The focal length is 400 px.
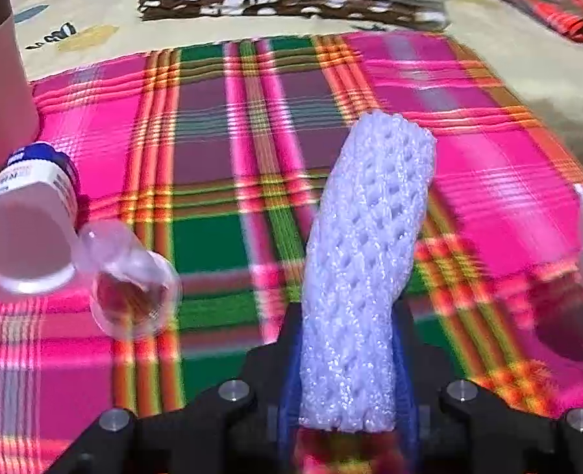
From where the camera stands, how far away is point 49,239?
156 millimetres

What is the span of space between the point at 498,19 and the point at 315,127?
0.604 m

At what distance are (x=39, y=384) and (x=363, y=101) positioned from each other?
25.5 centimetres

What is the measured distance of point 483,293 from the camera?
0.169 m

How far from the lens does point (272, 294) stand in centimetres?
17.5

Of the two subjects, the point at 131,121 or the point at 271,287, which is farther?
the point at 131,121

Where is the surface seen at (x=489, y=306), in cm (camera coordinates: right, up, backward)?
(8.9, -3.3, -16.5)

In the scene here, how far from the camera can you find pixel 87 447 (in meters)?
0.063

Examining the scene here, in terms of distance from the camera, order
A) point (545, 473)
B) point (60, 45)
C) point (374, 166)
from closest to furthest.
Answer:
point (545, 473) < point (374, 166) < point (60, 45)

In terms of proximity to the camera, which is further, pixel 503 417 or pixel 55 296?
pixel 55 296

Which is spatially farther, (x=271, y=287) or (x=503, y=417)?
(x=271, y=287)

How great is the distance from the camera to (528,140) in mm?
244

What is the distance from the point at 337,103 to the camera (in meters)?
0.263

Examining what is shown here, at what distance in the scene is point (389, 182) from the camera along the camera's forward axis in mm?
123

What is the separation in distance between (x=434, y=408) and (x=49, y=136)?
0.297 metres

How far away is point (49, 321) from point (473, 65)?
0.372 m

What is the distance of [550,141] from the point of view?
0.244 m

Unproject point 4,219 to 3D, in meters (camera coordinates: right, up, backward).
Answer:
(-0.124, 0.005, -0.140)

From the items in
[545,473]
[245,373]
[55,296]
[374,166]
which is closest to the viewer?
[545,473]

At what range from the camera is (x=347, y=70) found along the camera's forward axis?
0.935 feet

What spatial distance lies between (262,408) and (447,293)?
0.120 meters

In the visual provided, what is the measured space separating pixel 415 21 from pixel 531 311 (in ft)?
1.729

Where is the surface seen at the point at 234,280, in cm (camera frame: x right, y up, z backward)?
(-2.6, -1.9, -17.9)
